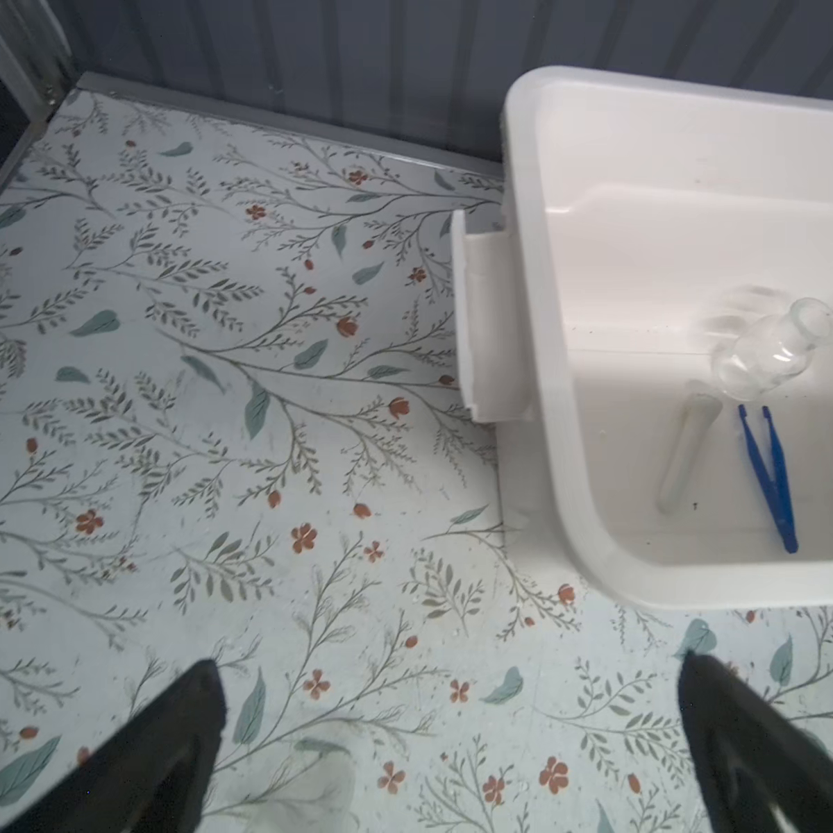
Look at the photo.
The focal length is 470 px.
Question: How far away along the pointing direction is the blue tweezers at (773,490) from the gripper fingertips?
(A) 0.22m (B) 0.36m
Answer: (A) 0.22m

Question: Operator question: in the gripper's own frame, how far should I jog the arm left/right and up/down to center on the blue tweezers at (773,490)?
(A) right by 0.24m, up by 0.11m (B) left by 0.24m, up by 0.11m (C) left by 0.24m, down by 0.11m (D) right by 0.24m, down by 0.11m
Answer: (D) right by 0.24m, down by 0.11m

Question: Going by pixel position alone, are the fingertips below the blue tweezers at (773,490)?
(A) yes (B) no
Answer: (A) yes

